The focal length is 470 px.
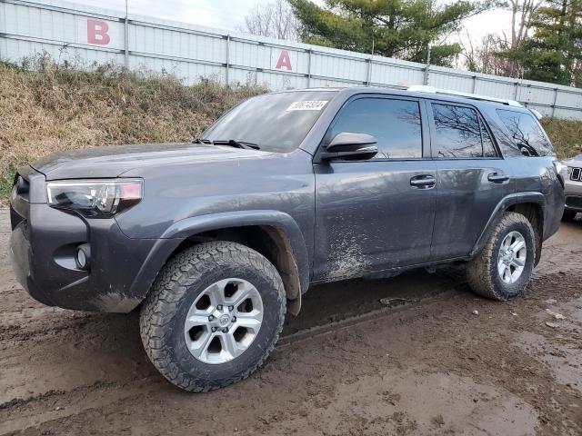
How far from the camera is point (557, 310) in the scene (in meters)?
4.48

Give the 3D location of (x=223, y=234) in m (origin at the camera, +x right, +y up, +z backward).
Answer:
(-0.44, -0.11, -3.04)

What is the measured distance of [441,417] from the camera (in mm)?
2674

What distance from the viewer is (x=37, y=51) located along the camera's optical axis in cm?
1200

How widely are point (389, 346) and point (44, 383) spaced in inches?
90.7

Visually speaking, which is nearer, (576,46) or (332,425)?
(332,425)

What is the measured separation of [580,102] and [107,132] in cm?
2467

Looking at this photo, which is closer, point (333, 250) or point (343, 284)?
point (333, 250)

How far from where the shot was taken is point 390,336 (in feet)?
12.1

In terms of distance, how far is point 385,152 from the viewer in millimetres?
3602

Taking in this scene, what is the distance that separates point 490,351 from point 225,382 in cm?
200

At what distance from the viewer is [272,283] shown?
2.93 metres

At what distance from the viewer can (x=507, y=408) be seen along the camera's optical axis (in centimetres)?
278

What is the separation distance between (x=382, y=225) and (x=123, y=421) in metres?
2.10

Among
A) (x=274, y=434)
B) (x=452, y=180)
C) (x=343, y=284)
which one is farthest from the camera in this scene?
(x=343, y=284)

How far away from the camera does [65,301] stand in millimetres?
2582

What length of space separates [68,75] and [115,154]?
1064 centimetres

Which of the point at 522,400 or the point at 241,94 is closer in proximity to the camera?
the point at 522,400

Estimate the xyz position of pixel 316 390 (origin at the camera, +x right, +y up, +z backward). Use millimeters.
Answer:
(158, -1048, -2875)

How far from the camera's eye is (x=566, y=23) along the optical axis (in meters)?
27.2

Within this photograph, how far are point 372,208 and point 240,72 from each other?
505 inches

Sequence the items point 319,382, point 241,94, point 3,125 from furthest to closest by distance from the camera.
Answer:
point 241,94, point 3,125, point 319,382

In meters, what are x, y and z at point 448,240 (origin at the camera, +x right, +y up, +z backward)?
(1.34, -0.19, -4.01)
